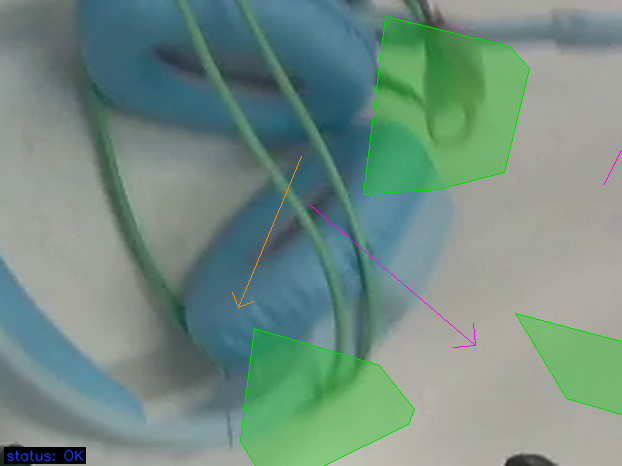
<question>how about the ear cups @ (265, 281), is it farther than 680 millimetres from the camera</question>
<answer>no</answer>
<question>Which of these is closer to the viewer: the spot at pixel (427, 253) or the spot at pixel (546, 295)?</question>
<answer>The spot at pixel (427, 253) is in front.</answer>
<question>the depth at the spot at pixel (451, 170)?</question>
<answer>It's about 434 millimetres away.</answer>
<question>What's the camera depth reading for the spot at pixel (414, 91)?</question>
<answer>About 431 millimetres.</answer>
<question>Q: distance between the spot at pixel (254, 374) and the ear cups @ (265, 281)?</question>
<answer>It's about 32 millimetres.</answer>
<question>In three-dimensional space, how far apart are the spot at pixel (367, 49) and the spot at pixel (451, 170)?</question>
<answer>It comes to 111 millimetres.</answer>
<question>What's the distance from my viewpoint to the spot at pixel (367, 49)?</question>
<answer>About 340 millimetres.</answer>
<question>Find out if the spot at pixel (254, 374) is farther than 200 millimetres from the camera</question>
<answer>yes</answer>
